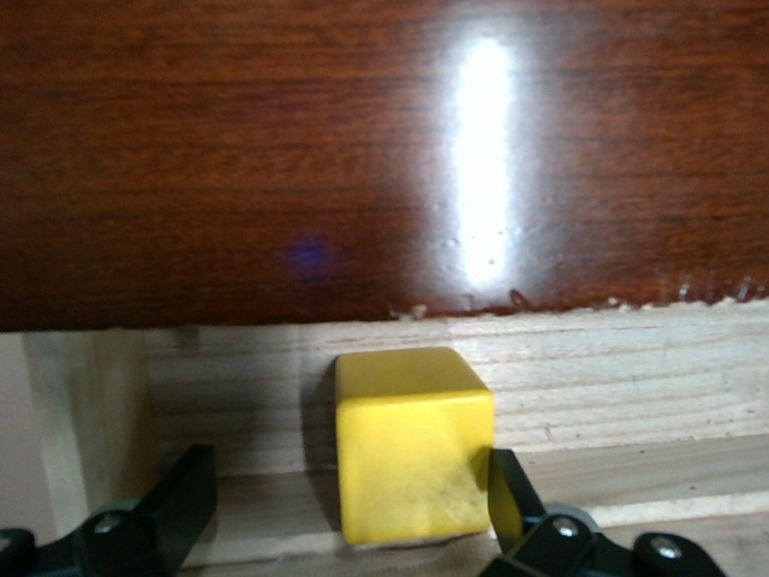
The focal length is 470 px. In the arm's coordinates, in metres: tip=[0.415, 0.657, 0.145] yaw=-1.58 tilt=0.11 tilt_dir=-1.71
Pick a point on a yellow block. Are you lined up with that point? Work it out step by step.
Yellow block: pixel (415, 459)
Going straight down, the gripper lands at: (356, 459)
Error right in the image ≈ 0.018 m
Error up in the image ≈ 0.009 m
Image right, in the arm's axes = (cos(yaw), sin(yaw)) = (cos(-1.58), sin(-1.58)) = (-0.009, -1.000)
Image up, in the arm's axes = (-sin(yaw), cos(yaw)) = (1.000, -0.009)
Move = error right × image right + error up × image up = 0.018 × (-0.009, -1.000) + 0.009 × (1.000, -0.009) = (0.009, -0.018) m
Goal = tip + move = (0.415, 0.657) + (0.009, -0.018) = (0.424, 0.639) m
Distance to move = √(0.009² + (-0.018)²) = 0.02012 m
Lined up (within 0.02 m)? 0.02012 ≥ 0.02, so no
